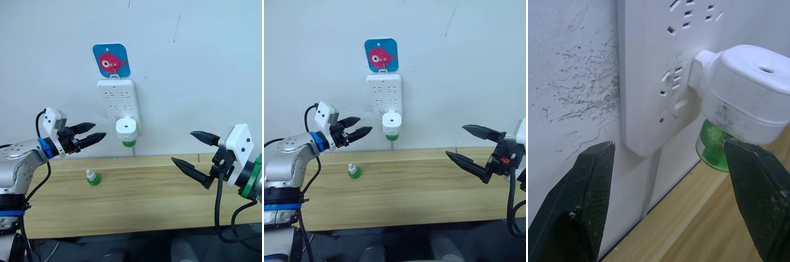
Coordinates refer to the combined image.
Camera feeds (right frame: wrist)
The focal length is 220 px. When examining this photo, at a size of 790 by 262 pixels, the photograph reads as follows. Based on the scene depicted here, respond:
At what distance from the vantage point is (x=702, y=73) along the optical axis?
14.4 cm

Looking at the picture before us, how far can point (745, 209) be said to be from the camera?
7.9 cm

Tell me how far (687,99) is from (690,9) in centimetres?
6.9

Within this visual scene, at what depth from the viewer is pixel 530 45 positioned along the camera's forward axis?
0.300 feet

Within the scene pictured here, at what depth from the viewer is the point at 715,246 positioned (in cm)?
32.6

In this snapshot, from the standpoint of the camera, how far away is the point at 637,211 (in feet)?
1.055

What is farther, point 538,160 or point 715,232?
point 715,232

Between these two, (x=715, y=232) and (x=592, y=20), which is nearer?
(x=592, y=20)

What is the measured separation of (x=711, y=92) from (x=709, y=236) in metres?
0.281

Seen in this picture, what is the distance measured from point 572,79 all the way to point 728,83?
8.4 centimetres

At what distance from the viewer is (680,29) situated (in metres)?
0.125

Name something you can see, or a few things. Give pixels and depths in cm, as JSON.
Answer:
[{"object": "heater", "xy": [755, 87], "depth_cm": 10.4}]

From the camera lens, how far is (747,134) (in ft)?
0.386

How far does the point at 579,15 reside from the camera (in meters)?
0.102

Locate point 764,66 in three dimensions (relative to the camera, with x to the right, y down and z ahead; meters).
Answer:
(0.055, -0.034, 0.114)

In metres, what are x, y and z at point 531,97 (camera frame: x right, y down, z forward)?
(-0.063, -0.016, 0.104)

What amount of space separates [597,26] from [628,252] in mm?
303

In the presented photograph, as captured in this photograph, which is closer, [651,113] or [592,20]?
[592,20]
